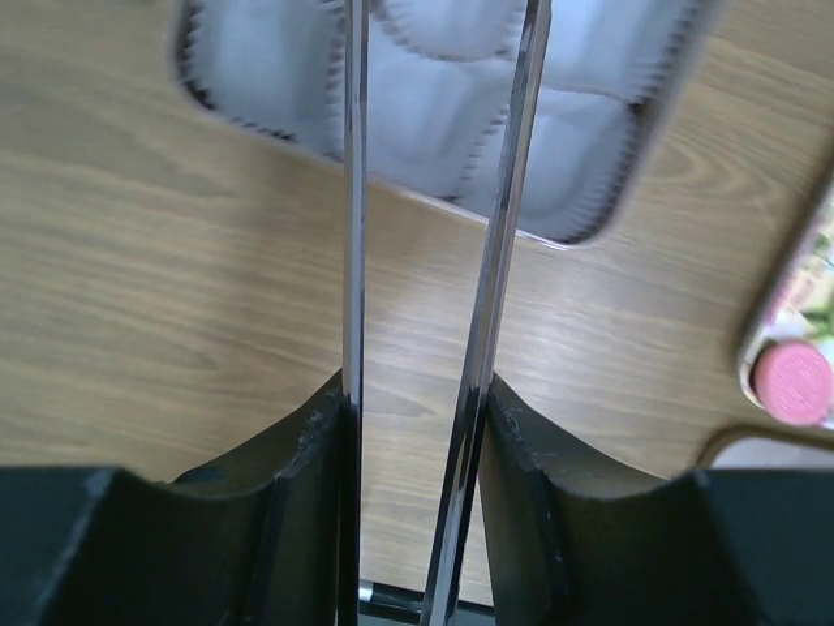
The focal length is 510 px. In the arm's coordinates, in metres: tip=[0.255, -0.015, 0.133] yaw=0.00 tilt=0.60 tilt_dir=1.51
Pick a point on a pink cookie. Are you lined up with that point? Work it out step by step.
Pink cookie: pixel (791, 377)
Going straight down, the gripper lands at: (408, 284)
Error right in the image: about 0.210 m
Error up in the image: about -0.054 m
Image right, in the arm's axes = (cos(yaw), sin(yaw)) = (cos(0.00), sin(0.00)) = (1.000, 0.000)
Image up, in the arm's axes = (-sin(yaw), cos(yaw)) = (0.000, 1.000)
Move = error right * image right + error up * image up = 0.210 * (1.000, 0.000) + (-0.054) * (0.000, 1.000) = (0.210, -0.054) m
Target = tip + move = (0.255, -0.015) + (0.210, -0.054) = (0.465, -0.069) m
Distance to move = sqrt(0.210^2 + (-0.054)^2) = 0.217 m
Lined up (within 0.02 m)? 0.217 >= 0.02, so no
